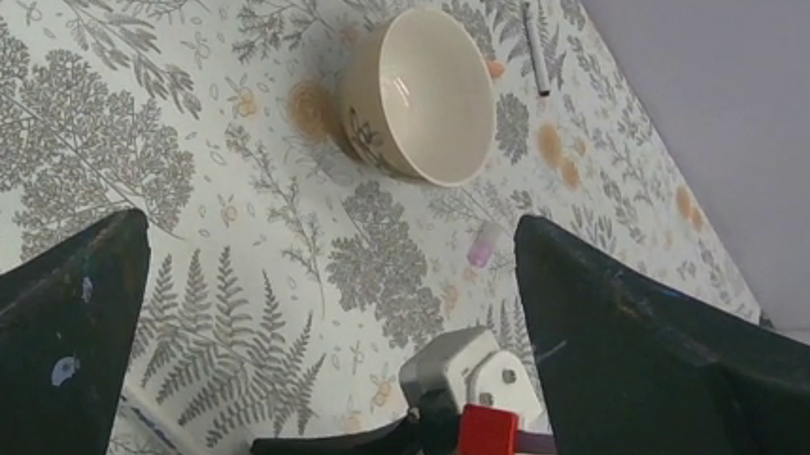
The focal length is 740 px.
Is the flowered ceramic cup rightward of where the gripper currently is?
yes

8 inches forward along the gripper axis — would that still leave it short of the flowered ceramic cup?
yes

